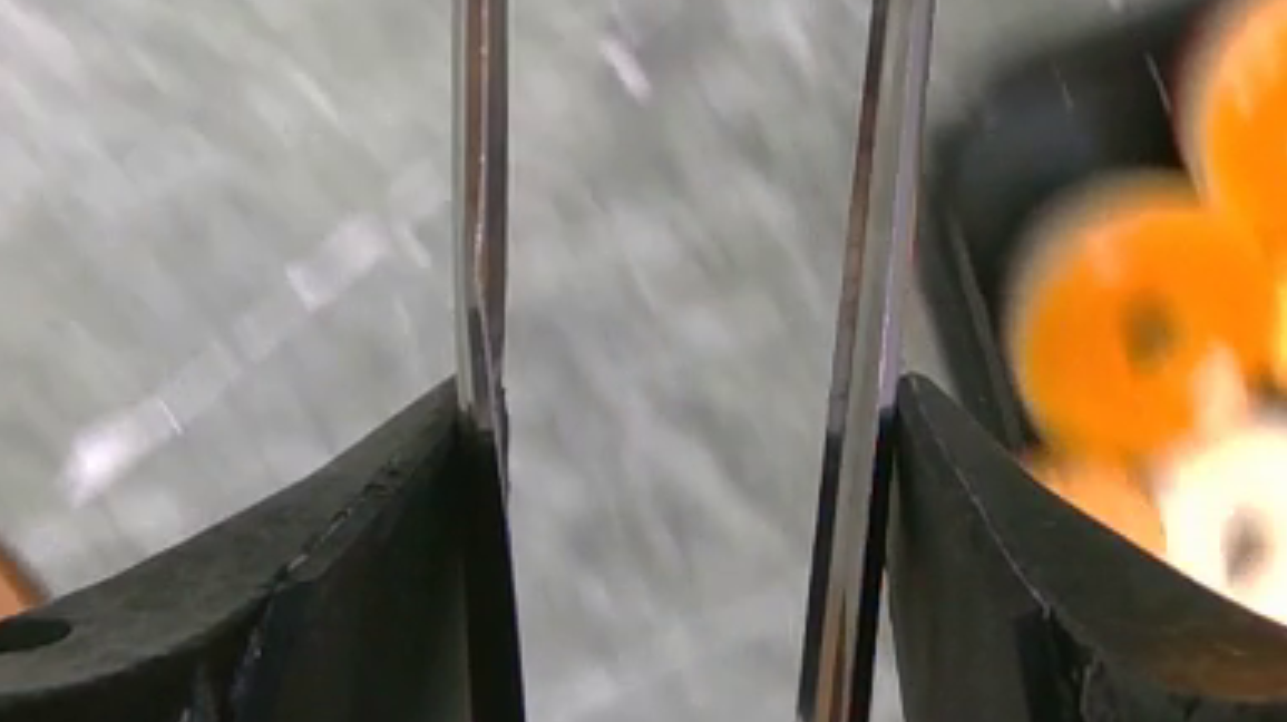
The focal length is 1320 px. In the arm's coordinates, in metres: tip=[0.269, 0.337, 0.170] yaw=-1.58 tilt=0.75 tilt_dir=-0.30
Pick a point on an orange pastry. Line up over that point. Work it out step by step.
Orange pastry: at (1138, 325)
Spot straight below the gripper: (542, 209)
Gap right in the image ≈ 0.135 m
Gap up in the image ≈ -0.030 m
Image right, in the arm's axes = (cos(yaw), sin(yaw)) = (cos(-1.58), sin(-1.58)) = (-0.009, -1.000)
Image up, in the arm's axes = (-sin(yaw), cos(yaw)) = (1.000, -0.009)
Move = gap right × image right + gap up × image up = 0.135 × (-0.009, -1.000) + (-0.030) × (1.000, -0.009) = (-0.031, -0.135) m
Goal = tip + move = (0.269, 0.337) + (-0.031, -0.135) = (0.238, 0.202) m
Length of the move = √((-0.031)² + (-0.135)²) = 0.139 m
Lined up to begin with (within 0.02 m)? 0.139 ≥ 0.02, so no
